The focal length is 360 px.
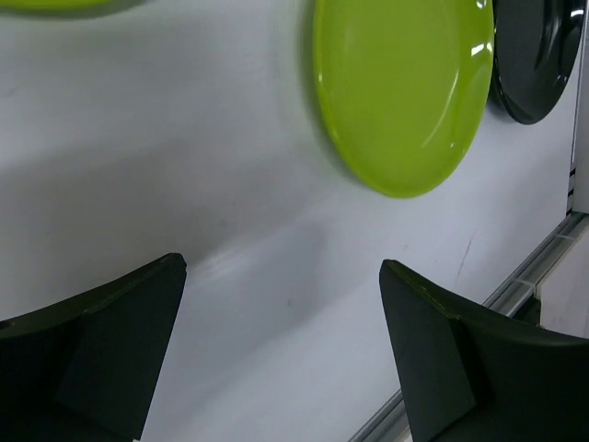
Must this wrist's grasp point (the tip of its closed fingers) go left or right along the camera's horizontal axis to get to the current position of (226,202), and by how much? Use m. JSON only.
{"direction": "left", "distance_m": 0.024}

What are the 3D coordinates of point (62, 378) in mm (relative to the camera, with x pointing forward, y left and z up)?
(74, 48, -32)

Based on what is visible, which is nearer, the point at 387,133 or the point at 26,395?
the point at 26,395

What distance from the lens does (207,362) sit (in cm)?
17.1

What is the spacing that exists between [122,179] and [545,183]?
0.414 meters

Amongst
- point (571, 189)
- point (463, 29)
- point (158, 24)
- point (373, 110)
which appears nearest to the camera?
point (158, 24)

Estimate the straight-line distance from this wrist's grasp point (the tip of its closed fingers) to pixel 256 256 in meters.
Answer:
0.029

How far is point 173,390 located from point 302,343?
7.4cm

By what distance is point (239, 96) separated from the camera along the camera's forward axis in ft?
0.505

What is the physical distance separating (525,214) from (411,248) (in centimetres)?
19.1

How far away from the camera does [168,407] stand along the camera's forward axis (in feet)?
0.537

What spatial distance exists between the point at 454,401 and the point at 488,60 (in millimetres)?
232

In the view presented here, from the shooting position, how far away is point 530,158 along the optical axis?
34.5cm

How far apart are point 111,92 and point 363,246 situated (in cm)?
15.5

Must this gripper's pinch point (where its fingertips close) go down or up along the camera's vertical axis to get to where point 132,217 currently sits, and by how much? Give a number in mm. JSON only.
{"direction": "up", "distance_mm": 19}

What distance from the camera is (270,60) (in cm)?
15.9

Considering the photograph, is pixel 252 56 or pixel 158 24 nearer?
pixel 158 24

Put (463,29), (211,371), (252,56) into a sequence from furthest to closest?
1. (463,29)
2. (211,371)
3. (252,56)

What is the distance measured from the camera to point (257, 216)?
171 millimetres

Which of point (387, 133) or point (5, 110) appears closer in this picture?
point (5, 110)

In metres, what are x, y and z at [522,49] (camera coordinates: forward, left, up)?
(0.285, -0.181, 0.139)

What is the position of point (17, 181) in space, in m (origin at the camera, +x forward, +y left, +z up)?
(0.114, 0.089, 0.014)

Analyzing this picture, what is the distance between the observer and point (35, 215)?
119 millimetres

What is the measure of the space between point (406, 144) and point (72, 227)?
18.2 cm

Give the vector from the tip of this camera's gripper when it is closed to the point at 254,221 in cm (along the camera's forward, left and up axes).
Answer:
(2.2, 1.3, 1.8)

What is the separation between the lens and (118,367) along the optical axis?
0.098 m

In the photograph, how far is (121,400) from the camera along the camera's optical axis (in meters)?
0.100
